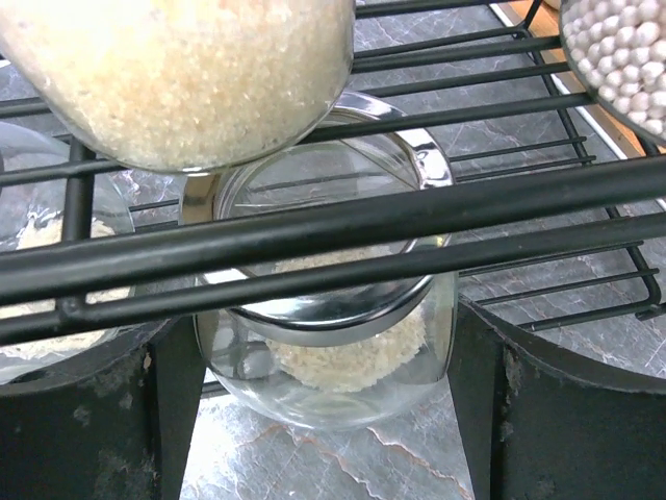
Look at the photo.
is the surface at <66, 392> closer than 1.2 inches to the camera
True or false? false
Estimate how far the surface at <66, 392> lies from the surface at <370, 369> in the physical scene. 3.1 inches
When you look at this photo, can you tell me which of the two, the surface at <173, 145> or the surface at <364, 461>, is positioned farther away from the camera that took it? the surface at <364, 461>
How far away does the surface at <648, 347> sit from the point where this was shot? 8.1 inches
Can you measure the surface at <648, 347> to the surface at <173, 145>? 9.6 inches
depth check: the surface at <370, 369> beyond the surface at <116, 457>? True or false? true
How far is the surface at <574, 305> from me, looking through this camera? 8.4 inches
